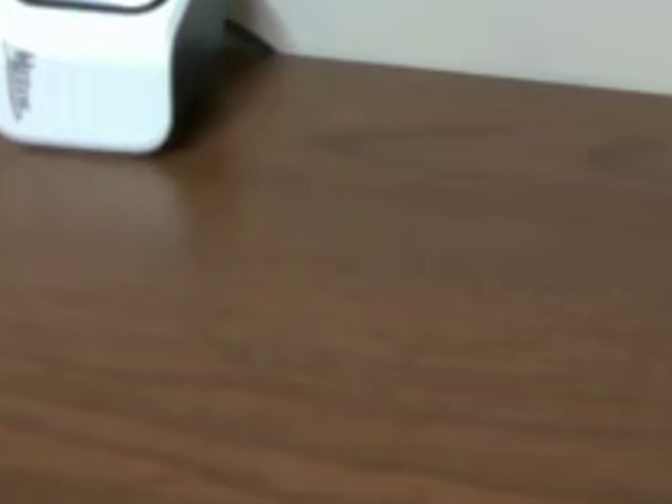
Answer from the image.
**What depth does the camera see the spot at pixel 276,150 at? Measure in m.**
approx. 0.519 meters

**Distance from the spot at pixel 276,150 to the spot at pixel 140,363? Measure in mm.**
approx. 163 millimeters

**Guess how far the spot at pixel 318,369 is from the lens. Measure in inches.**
approx. 14.9 inches

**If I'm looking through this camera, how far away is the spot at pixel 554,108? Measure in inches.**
approx. 21.7 inches

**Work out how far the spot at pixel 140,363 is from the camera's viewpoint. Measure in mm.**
approx. 387 millimeters

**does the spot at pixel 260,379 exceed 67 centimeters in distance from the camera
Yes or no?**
no

